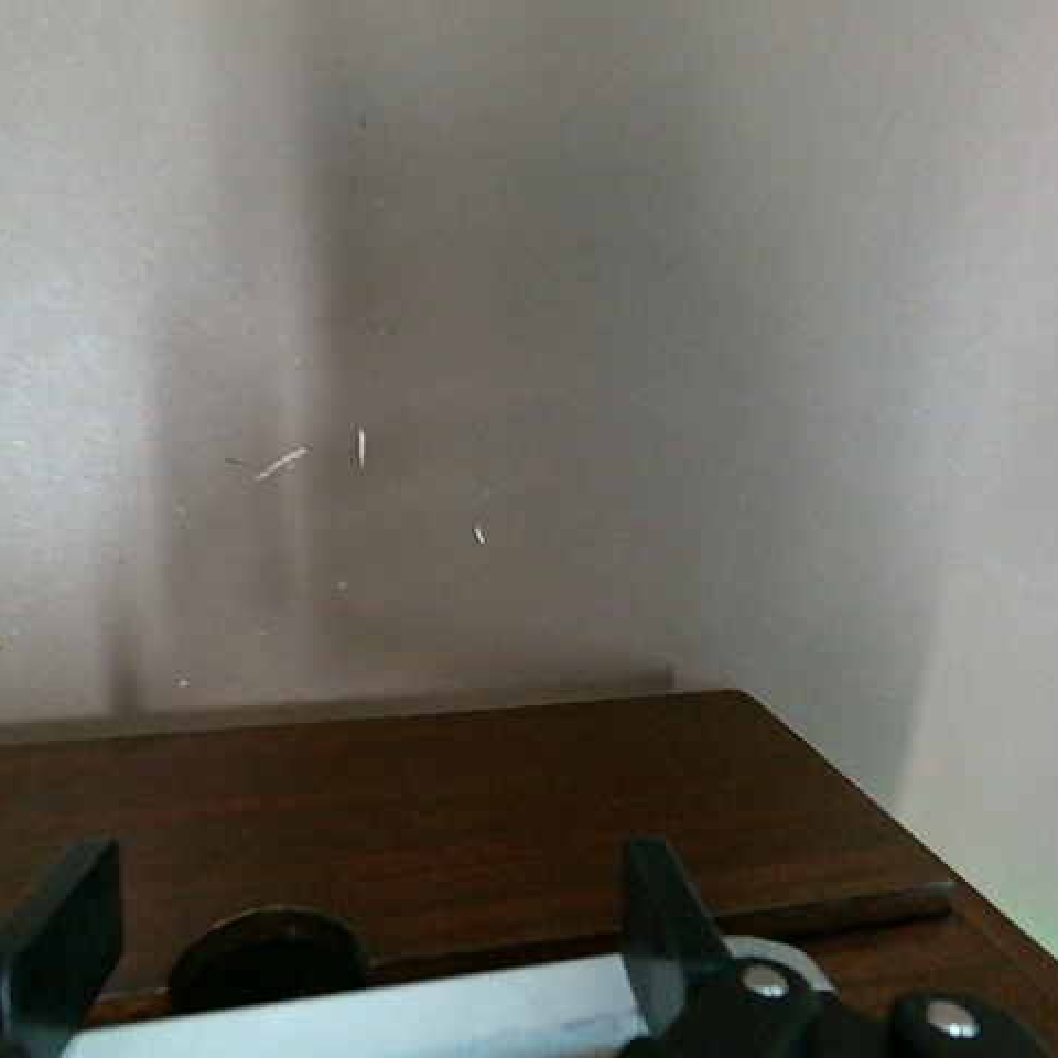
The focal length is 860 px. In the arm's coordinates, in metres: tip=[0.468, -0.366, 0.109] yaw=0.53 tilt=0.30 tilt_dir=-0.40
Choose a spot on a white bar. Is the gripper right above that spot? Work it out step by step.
White bar: at (441, 1017)
Where the gripper would land: (372, 861)
Offset right in the image ≈ 0.007 m
Offset up in the image ≈ 0.000 m
Image right, in the arm's axes = (cos(yaw), sin(yaw)) = (cos(0.53), sin(0.53)) = (0.863, 0.506)
Image up, in the arm's axes = (-sin(yaw), cos(yaw)) = (-0.506, 0.863)
Move = offset right × image right + offset up × image up = 0.007 × (0.863, 0.506) + 0.000 × (-0.506, 0.863) = (0.006, 0.004) m
Goal = tip + move = (0.468, -0.366) + (0.006, 0.004) = (0.474, -0.362) m
Distance to move = √(0.006² + 0.004²) = 0.007 m
Lined up (within 0.02 m)? 0.007 < 0.02, so yes
